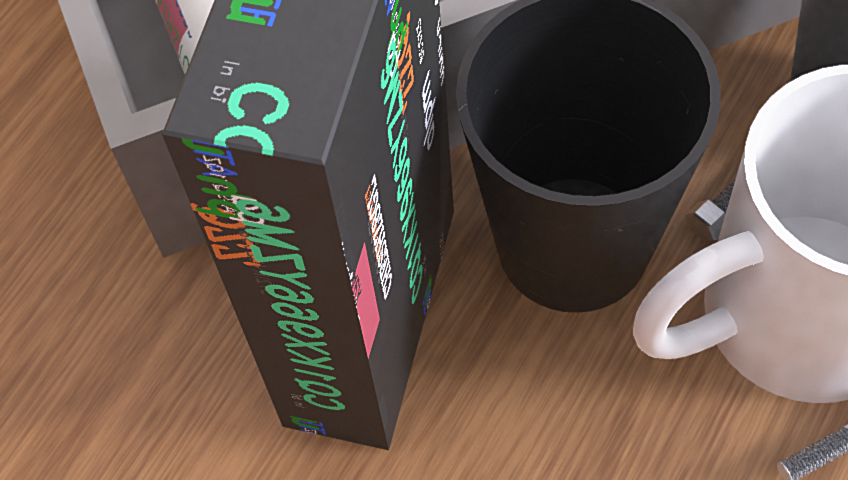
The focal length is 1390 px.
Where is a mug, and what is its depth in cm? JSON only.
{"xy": [780, 277], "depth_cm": 40.2}
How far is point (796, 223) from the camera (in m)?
0.49
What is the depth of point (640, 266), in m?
0.46
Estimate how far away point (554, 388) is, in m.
0.47
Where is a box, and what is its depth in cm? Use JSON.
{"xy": [322, 194], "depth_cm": 31.0}
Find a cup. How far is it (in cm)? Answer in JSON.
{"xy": [584, 136], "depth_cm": 48.1}
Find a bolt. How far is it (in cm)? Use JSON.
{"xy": [815, 455], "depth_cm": 44.0}
